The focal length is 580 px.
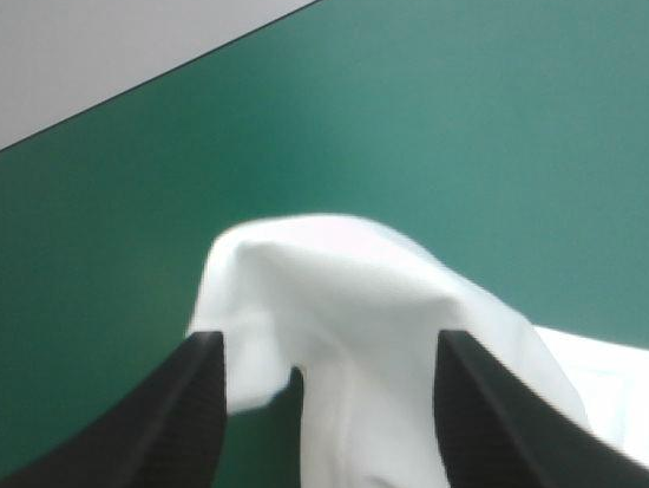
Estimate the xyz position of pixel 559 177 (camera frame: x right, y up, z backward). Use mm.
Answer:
(105, 30, -260)

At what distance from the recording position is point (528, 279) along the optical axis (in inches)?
9.80

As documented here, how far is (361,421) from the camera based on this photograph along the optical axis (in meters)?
0.243

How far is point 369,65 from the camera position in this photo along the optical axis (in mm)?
313

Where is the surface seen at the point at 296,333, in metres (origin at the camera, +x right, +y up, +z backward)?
(-0.012, -0.039, -0.258)

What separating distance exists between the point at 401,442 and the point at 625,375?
89mm

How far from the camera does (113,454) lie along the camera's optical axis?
0.075 meters

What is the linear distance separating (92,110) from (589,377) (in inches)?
12.35

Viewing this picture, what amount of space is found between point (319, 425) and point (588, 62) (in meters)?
0.208

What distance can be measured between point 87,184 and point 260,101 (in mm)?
112

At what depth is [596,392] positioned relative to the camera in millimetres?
225

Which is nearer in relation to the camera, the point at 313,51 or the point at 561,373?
the point at 561,373

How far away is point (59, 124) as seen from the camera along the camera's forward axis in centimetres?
37.0

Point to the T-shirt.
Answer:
(345, 282)

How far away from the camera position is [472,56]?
29.6 centimetres

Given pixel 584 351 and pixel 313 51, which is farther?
pixel 313 51

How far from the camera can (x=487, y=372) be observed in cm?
9.8
